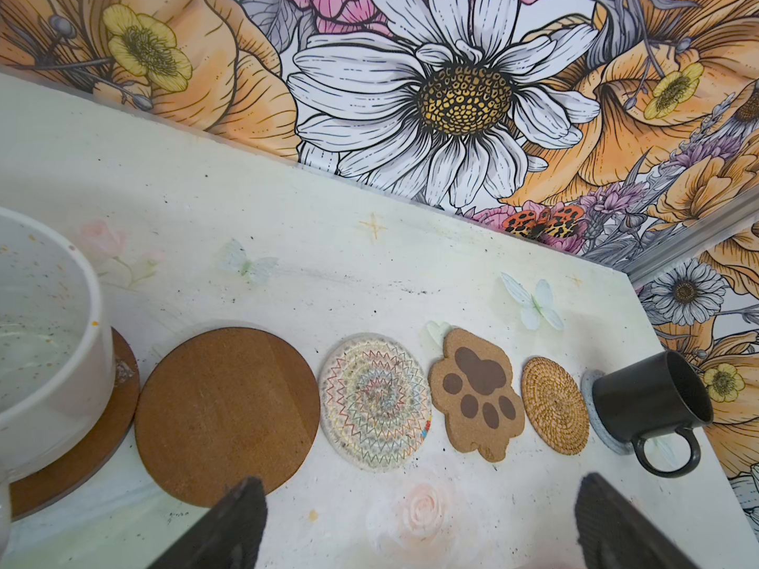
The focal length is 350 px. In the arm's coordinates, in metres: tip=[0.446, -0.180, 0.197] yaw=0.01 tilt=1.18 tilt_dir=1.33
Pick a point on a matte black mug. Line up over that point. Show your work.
Matte black mug: pixel (647, 396)
Where the gripper would land: (267, 549)
Offset right in the picture ≈ 0.366 m
Offset up in the picture ≈ 0.137 m
Picture right, in the arm's axes = (cos(yaw), sin(yaw)) = (cos(0.01), sin(0.01)) = (1.000, 0.010)
Picture up, in the arm's axes = (-sin(yaw), cos(yaw)) = (-0.010, 1.000)
Move = offset right × picture right + offset up × picture up = 0.366 × (1.000, 0.010) + 0.137 × (-0.010, 1.000) = (0.365, 0.141) m
New position = tip + move = (0.446, -0.180) + (0.365, 0.141) = (0.811, -0.039) m
Distance to move = √(0.365² + 0.141²) = 0.391 m
Lined up before the move (within 0.02 m)? 0.391 ≥ 0.02, so no
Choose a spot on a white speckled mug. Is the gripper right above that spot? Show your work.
White speckled mug: pixel (13, 320)
Where the gripper would land: (267, 549)
Offset right in the picture ≈ -0.157 m
Offset up in the picture ≈ 0.091 m
Picture right, in the arm's axes = (cos(yaw), sin(yaw)) = (cos(0.01), sin(0.01)) = (1.000, 0.010)
Picture up, in the arm's axes = (-sin(yaw), cos(yaw)) = (-0.010, 1.000)
Move = offset right × picture right + offset up × picture up = -0.157 × (1.000, 0.010) + 0.091 × (-0.010, 1.000) = (-0.158, 0.089) m
New position = tip + move = (0.446, -0.180) + (-0.158, 0.089) = (0.288, -0.091) m
Distance to move = √((-0.158)² + 0.089²) = 0.181 m
Lined up (within 0.02 m)? 0.181 ≥ 0.02, so no
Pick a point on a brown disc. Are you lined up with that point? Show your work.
Brown disc: pixel (95, 451)
Where the gripper would land: (267, 549)
Offset right in the picture ≈ -0.101 m
Offset up in the picture ≈ 0.038 m
Picture right, in the arm's axes = (cos(yaw), sin(yaw)) = (cos(0.01), sin(0.01)) = (1.000, 0.010)
Picture up, in the arm's axes = (-sin(yaw), cos(yaw)) = (-0.010, 1.000)
Move = offset right × picture right + offset up × picture up = -0.101 × (1.000, 0.010) + 0.038 × (-0.010, 1.000) = (-0.101, 0.037) m
New position = tip + move = (0.446, -0.180) + (-0.101, 0.037) = (0.345, -0.143) m
Distance to move = √((-0.101)² + 0.037²) = 0.108 m
Lined up (within 0.02 m)? 0.108 ≥ 0.02, so no
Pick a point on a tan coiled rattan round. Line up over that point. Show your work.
Tan coiled rattan round: pixel (553, 404)
Where the gripper would land: (267, 549)
Offset right in the picture ≈ 0.288 m
Offset up in the picture ≈ 0.138 m
Picture right, in the arm's axes = (cos(yaw), sin(yaw)) = (cos(0.01), sin(0.01)) = (1.000, 0.010)
Picture up, in the arm's axes = (-sin(yaw), cos(yaw)) = (-0.010, 1.000)
Move = offset right × picture right + offset up × picture up = 0.288 × (1.000, 0.010) + 0.138 × (-0.010, 1.000) = (0.287, 0.141) m
New position = tip + move = (0.446, -0.180) + (0.287, 0.141) = (0.733, -0.039) m
Distance to move = √(0.287² + 0.141²) = 0.320 m
Lined up before the move (within 0.02 m)? 0.320 ≥ 0.02, so no
